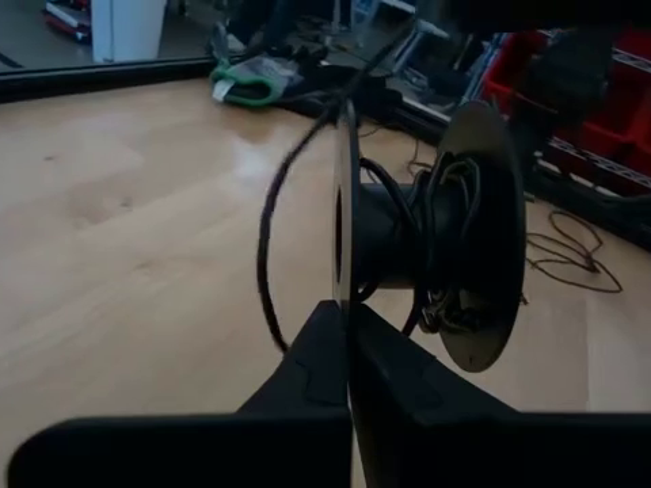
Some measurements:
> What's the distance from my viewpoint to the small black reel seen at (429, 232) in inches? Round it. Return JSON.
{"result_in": 5}
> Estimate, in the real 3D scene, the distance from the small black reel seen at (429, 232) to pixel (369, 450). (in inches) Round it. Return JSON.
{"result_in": 2}
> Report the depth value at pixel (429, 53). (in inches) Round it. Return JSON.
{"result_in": 114}
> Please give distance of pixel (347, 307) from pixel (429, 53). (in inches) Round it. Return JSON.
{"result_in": 123}
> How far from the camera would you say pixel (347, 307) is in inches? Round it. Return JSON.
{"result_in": 4}
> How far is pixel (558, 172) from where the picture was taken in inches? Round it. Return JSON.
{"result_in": 22}
